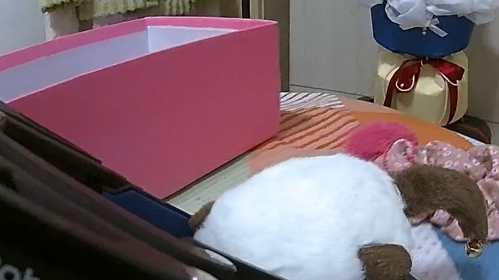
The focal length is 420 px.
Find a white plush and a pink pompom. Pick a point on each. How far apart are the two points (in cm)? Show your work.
White plush: pixel (299, 221), depth: about 12.5 cm
Pink pompom: pixel (369, 142), depth: about 33.0 cm
Difference across the image: about 7.1 cm
Depth difference = 33.0 - 12.5 = 20.5 cm
Distance = sqrt(difference across the image^2 + depth difference^2) = sqrt(7.1^2 + 20.5^2) = 21.7 cm
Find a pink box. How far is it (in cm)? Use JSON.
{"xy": [165, 98], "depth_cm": 27.8}
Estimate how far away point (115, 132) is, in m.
0.251
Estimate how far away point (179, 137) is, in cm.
30.0
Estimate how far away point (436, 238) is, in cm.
26.5
